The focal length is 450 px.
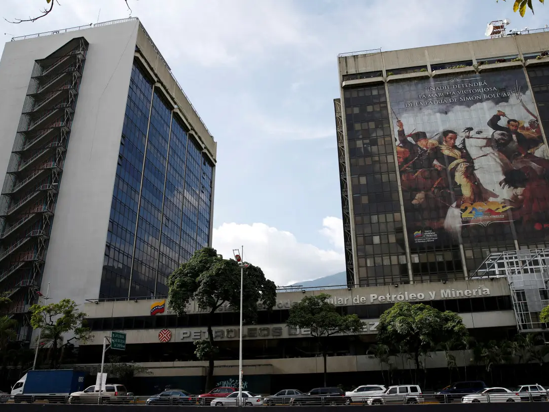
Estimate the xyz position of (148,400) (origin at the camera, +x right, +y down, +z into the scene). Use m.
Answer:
(-9.14, 14.09, 32.87)

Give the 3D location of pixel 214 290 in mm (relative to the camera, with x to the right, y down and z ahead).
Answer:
(-6148, 8734, 46507)

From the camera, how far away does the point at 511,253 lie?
5508 cm

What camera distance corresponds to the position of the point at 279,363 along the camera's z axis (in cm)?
5378

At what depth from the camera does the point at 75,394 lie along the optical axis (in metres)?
36.2

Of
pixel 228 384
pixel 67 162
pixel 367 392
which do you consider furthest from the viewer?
pixel 67 162

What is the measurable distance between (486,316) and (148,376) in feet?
134

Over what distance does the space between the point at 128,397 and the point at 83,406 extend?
3284 millimetres

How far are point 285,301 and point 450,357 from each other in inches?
790

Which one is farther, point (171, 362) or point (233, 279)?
point (171, 362)

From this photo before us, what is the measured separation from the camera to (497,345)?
47086 millimetres

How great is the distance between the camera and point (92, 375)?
53.9m

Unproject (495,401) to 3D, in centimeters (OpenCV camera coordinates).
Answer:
(1437, 1273, 2880)

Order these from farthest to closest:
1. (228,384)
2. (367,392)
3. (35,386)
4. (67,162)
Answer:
(67,162), (228,384), (35,386), (367,392)

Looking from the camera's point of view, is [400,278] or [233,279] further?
[400,278]

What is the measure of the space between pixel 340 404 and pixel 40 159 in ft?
222

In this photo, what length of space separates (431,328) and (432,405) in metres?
16.7

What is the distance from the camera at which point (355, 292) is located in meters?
55.7

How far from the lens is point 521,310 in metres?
50.8

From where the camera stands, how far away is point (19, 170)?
76.0 m

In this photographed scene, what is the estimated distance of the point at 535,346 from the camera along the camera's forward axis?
4860cm

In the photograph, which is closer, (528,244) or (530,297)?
(530,297)

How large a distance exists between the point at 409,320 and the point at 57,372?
112ft
